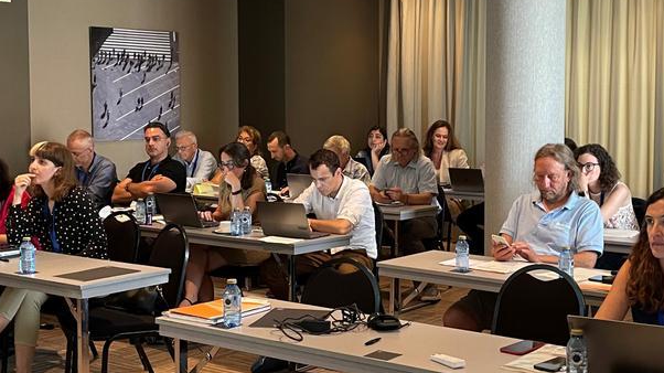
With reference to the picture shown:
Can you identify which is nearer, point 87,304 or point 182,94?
point 87,304

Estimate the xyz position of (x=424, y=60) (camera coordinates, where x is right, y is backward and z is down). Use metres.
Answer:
(1.13, -11.94, -1.55)

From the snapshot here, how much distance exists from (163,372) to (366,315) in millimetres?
2351

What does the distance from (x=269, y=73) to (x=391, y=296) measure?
5530 mm

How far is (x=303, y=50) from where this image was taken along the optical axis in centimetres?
1097

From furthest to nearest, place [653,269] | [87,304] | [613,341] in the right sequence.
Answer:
[87,304]
[653,269]
[613,341]

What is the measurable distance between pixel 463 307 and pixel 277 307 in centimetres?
136

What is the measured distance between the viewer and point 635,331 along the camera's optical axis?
2.85m

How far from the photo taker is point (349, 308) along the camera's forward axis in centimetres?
405

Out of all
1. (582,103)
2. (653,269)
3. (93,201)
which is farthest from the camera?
(582,103)

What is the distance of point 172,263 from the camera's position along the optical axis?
213 inches

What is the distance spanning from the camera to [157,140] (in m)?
8.57

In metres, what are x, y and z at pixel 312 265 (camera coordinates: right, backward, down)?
(-0.12, -6.33, 0.51)

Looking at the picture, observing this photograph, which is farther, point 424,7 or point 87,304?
point 424,7

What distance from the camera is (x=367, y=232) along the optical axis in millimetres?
6415

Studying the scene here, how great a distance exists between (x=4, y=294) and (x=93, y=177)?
2404 mm

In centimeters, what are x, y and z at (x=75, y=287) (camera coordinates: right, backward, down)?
(-118, -457, 46)

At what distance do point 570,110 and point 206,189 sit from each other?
5315mm

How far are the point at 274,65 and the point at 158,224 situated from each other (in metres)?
4.00

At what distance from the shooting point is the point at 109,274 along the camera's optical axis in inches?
191

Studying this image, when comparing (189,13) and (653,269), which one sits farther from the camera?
(189,13)

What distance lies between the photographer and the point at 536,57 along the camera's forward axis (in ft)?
22.7

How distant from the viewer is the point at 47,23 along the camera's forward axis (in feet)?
29.9
